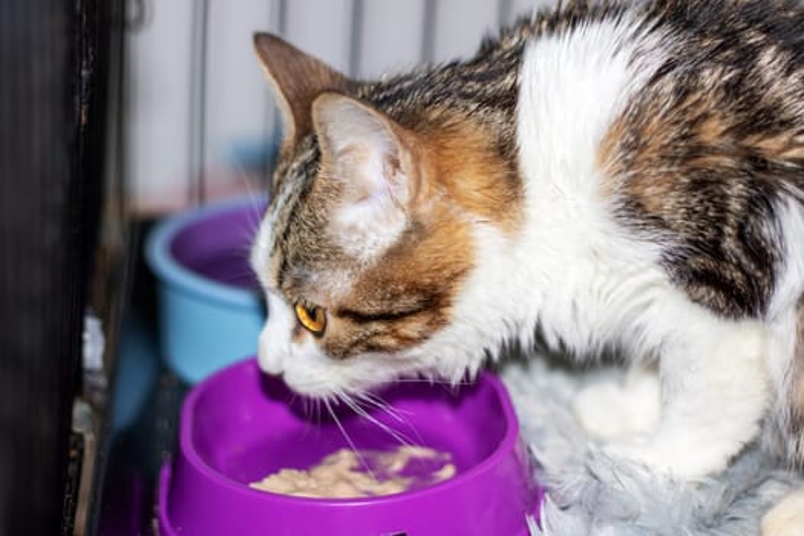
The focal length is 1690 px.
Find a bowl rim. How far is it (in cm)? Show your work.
Location: (345, 501)
Edge pixels: (179, 446), (510, 452)
Size in pixels = √((510 - 179)² + (452 - 446)²) = 331 px
True size ≈ 11.3 cm
Distance = focal length · true size / size in pixels = 1690 · 11.3 / 331 = 57.7 cm
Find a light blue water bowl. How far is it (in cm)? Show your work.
Location: (207, 287)
Edge pixels: (201, 379), (213, 204)
Size in pixels = √((213 - 201)² + (379 - 204)²) = 175 px
True size ≈ 7.5 cm
Distance = focal length · true size / size in pixels = 1690 · 7.5 / 175 = 72.4 cm
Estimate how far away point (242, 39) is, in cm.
81.2
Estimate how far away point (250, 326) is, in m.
0.70
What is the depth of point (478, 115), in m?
0.56
